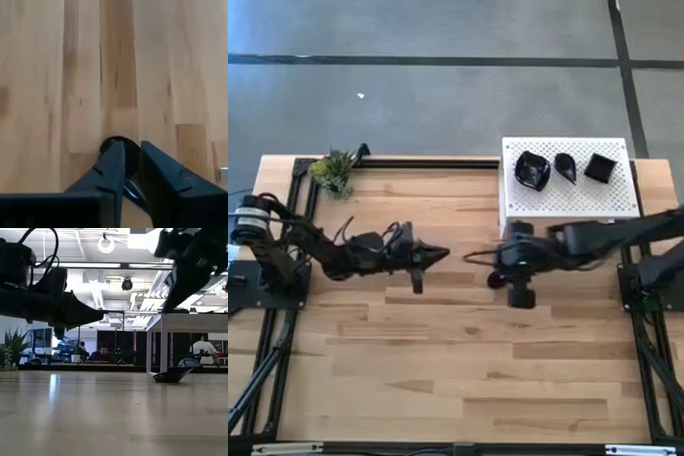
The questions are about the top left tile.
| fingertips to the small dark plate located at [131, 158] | 12 centimeters |
